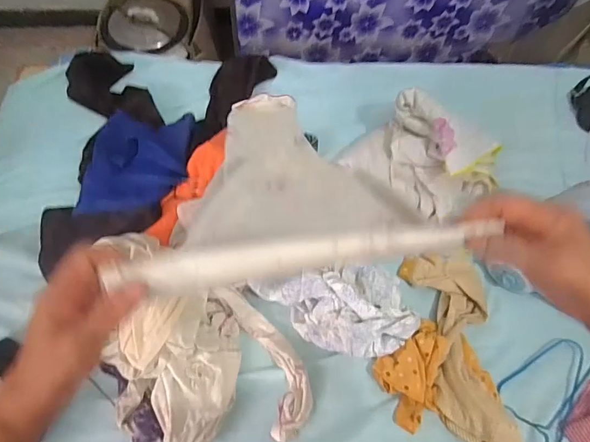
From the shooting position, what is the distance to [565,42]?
1.300 m

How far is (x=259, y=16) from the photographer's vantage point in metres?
1.559

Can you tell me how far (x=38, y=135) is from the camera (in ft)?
3.282

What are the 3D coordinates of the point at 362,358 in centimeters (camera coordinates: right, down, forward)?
(13.2, 27.0, 80.7)

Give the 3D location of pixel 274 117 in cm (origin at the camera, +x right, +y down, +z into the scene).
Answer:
(-3.6, -18.3, 72.6)

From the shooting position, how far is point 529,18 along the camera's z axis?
158.1 cm

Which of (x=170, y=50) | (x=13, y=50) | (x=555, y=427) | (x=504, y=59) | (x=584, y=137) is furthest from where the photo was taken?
(x=13, y=50)

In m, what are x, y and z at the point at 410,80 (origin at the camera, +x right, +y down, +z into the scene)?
(0.354, -0.430, 1.269)

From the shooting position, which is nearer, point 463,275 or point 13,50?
point 463,275

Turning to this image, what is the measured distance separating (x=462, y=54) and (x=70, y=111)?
150.6 cm

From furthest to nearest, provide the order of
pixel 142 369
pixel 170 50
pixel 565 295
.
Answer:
pixel 170 50 > pixel 142 369 > pixel 565 295

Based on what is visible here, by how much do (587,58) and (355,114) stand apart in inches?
28.62

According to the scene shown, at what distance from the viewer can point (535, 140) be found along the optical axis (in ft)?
3.687

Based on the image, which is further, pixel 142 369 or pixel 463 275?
pixel 463 275

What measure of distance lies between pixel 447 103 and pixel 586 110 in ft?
1.163

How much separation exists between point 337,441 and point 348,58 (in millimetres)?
1470

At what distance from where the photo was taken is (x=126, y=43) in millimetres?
1728

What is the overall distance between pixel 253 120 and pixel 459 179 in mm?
534

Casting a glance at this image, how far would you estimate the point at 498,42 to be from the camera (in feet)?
5.451

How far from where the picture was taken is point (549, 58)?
1.347 meters

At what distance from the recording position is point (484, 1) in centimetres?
153.2

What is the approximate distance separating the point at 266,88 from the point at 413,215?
87.7cm

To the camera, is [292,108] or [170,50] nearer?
[292,108]
